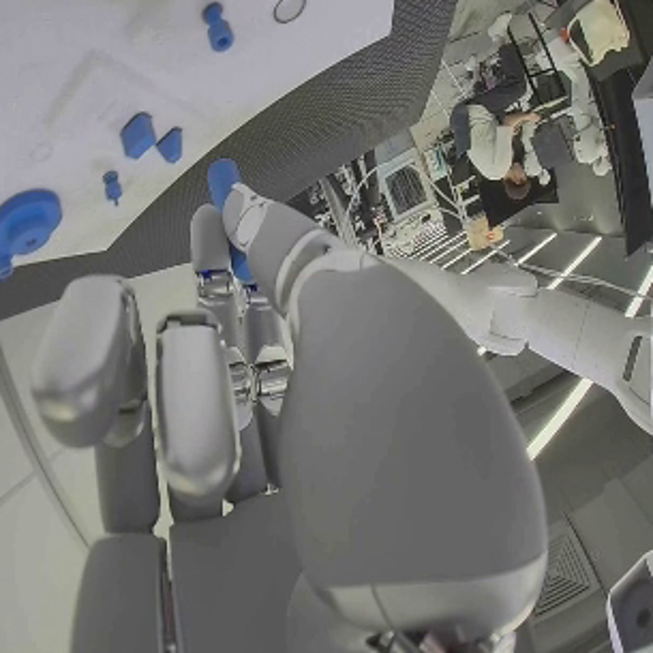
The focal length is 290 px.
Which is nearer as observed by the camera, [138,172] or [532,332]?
[138,172]

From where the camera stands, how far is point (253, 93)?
200mm

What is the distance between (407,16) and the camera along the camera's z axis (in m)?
0.19

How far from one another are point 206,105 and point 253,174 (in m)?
0.20

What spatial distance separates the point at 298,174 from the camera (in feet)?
1.57

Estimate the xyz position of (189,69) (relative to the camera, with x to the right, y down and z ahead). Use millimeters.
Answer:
(-84, -127, 139)

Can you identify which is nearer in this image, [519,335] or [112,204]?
[112,204]

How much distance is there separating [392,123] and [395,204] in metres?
2.11

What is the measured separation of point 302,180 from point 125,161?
37.4 cm

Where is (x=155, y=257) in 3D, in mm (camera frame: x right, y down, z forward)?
(-310, -98, 464)

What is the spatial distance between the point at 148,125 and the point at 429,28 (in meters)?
0.27

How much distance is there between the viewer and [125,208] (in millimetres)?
251

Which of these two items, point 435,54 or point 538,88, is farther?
point 538,88

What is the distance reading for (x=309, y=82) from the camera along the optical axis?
235 millimetres

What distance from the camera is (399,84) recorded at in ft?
1.07

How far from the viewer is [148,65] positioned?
11.7cm

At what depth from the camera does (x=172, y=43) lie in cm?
11.4

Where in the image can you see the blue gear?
(24,221)
